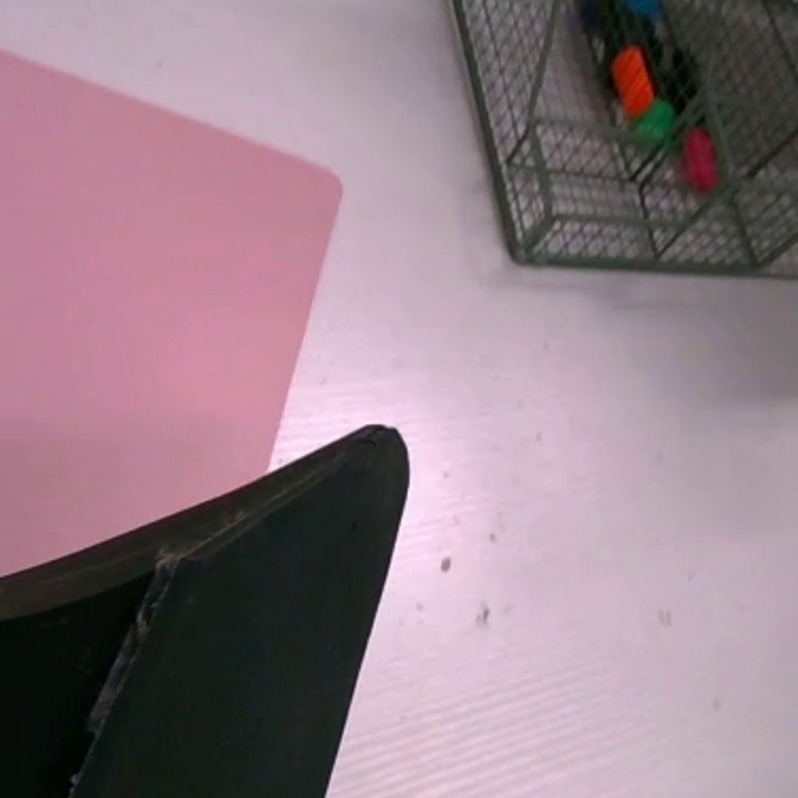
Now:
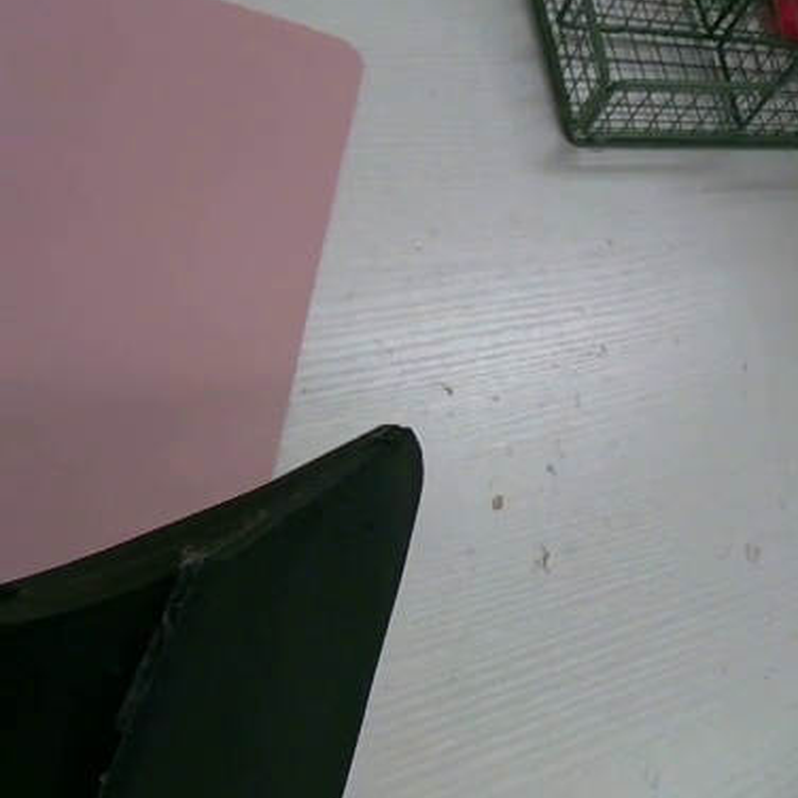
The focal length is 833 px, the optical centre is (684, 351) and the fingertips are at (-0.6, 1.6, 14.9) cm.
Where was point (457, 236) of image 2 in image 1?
[417, 335]
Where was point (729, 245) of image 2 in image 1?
[647, 353]
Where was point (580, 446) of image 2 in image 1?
[518, 519]
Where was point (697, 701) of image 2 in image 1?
[616, 746]
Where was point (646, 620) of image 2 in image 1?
[572, 673]
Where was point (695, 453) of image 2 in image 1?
[616, 528]
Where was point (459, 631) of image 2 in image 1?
[409, 676]
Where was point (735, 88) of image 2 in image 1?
[653, 223]
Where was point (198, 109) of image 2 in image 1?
[200, 216]
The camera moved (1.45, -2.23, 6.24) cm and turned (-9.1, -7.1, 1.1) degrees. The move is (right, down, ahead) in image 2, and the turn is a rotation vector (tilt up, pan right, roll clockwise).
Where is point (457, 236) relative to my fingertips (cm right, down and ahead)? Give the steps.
In image 1: (417, 335)
Lens distortion: small
Without the rotation = (417, 335) rotated by (9.1, 7.1, -1.1) degrees = (523, 208)
Disparity in x = 523 - 457 = 66 px
Pixels from centre = 523 - 684 = -161 px
Depth = (focal length * move right - pixels from centre * move ahead) / disparity = (833 * 1.45 - (-161) * 6.24) / 66 = (1207.85 - (-1004.64)) / 66 = 2212.49 / 66 = 33.5 cm
Right of the camera = (x - centre x) * depth / focal length = (457 - 684) * 33.5 / 833 = -9.1 cm
Down from the camera = (y - centre y) * depth / focal length = (236 - 351) * 33.5 / 833 = -4.6 cm
From the fingertips = (right, down, depth) - fingertips = (-9.1, -4.6, 33.5) - (-0.6, 1.6, 14.9) = (-8.5, -6.2, 18.6) cm
Between the fingers? no
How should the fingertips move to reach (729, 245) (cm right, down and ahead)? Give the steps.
In image 1: (647, 353)
Lens distortion: small
Without the rotation = (647, 353) rotated by (9.1, 7.1, -1.1) degrees = (750, 219)
Disparity in y = 219 - 245 = -26 px
Pixels from centre = 219 - 351 = -132 px
Depth = (focal length * move down - pixels from centre * move ahead) / disparity = (833 * (-2.23) - (-132) * 6.24) / (-26) = (-1857.59 - (-823.68)) / (-26) = -1033.91 / (-26) = 39.8 cm
Right of the camera = (x - centre x) * depth / focal length = (729 - 684) * 39.8 / 833 = 2.2 cm
Down from the camera = (y - centre y) * depth / focal length = (245 - 351) * 39.8 / 833 = -5.1 cm
From the fingertips = (right, down, depth) - fingertips = (2.2, -5.1, 39.8) - (-0.6, 1.6, 14.9) = (2.8, -6.7, 24.9) cm
Between the fingers? no
